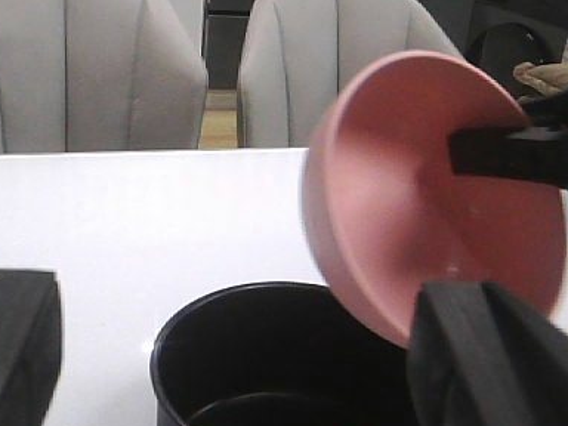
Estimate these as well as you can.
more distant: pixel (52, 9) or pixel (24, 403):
Pixel (52, 9)
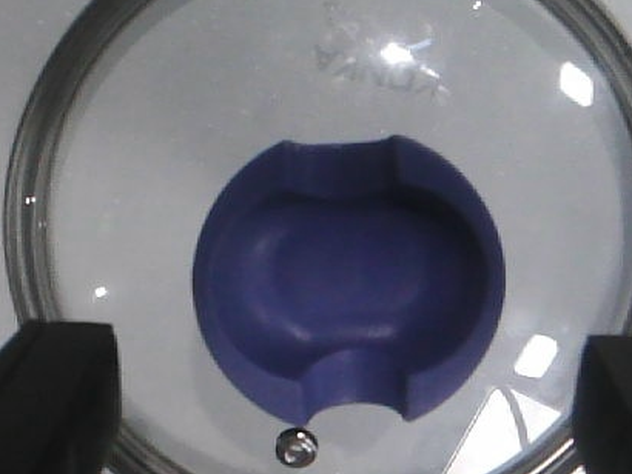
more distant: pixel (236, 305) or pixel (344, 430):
Pixel (344, 430)
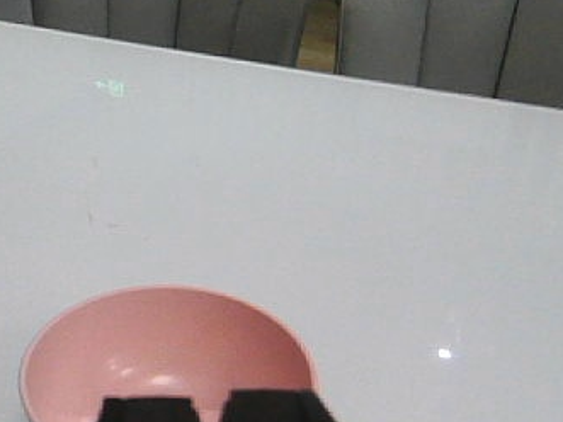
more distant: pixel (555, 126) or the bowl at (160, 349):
Pixel (555, 126)
